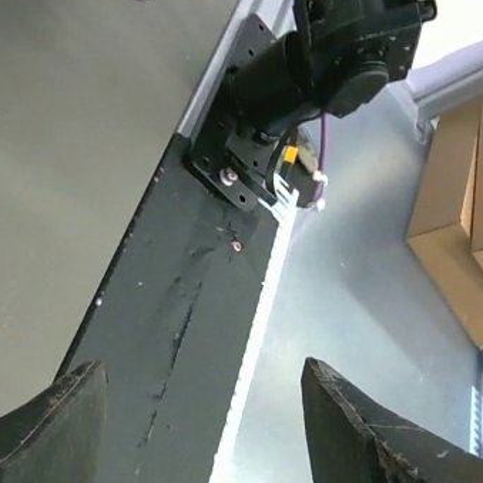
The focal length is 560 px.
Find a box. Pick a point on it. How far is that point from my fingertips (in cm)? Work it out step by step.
Where the fingertips would meet: at (201, 374), depth ≈ 14.9 cm
Box: at (439, 234), depth ≈ 59.5 cm
Ahead = object depth - fingertip depth = 59.5 - 14.9 = 44.6 cm
Right of the fingertips ≈ 25.8 cm
Down from the fingertips ≈ -9.3 cm
Total distance = sqrt(ahead^2 + right^2 + down^2) = sqrt(44.6^2 + 25.8^2 + (-9.3)^2) = 52.4 cm
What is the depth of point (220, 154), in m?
0.409
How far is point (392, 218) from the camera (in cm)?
61.0
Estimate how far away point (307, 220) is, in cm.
48.7
